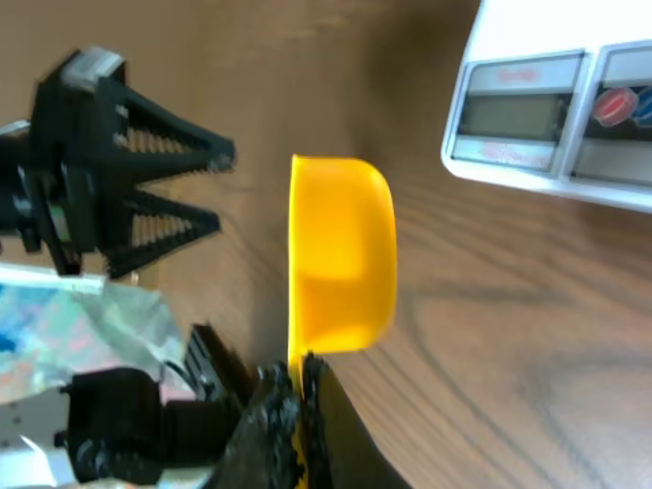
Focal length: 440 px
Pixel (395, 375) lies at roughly 292 mm from the camera.
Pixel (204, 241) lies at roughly 678 mm from the camera.
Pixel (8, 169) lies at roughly 201 mm from the camera.
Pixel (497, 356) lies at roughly 236 mm from the camera.
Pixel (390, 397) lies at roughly 291 mm from the camera.
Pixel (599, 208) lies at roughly 208 mm from the camera.
